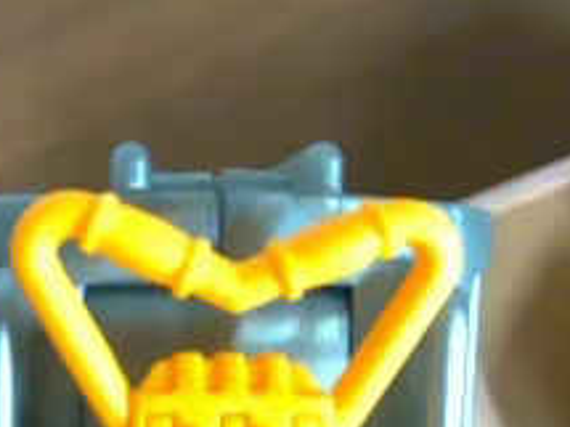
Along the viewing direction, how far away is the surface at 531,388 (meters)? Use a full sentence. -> The z-distance from the camera to the surface at 531,388 is 0.305 meters.
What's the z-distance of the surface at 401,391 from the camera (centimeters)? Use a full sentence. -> In camera coordinates, the surface at 401,391 has a depth of 7.3 centimeters.
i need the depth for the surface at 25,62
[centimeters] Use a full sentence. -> Looking through the camera, the surface at 25,62 is about 29.5 centimeters away.
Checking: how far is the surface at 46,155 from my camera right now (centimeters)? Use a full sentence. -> From the lens, the surface at 46,155 is about 29.2 centimeters away.
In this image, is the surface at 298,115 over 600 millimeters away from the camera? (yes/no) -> no
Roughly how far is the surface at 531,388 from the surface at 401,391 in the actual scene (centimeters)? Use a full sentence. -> The surface at 531,388 and the surface at 401,391 are 24.8 centimeters apart.
